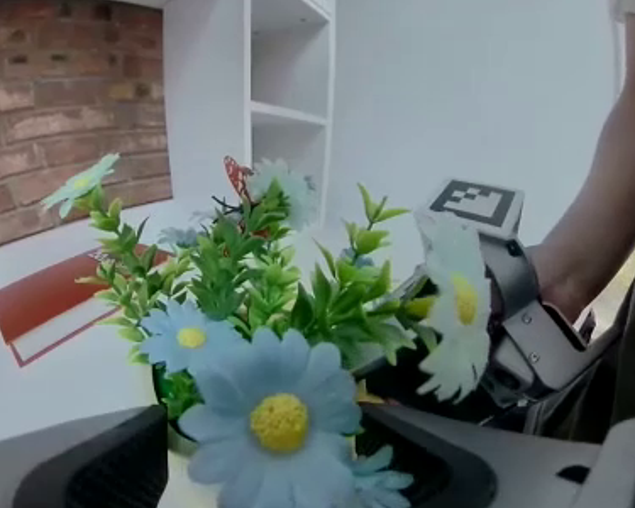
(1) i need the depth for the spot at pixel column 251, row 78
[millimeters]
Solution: About 621 millimeters
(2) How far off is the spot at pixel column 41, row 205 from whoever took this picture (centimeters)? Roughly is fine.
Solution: About 32 centimeters
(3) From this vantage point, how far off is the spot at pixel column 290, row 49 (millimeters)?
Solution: About 548 millimeters
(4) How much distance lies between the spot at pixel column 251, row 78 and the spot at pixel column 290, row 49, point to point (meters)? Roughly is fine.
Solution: About 0.14 meters
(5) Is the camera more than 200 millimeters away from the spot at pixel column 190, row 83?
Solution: Yes
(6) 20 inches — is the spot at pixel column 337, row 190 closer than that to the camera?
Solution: No
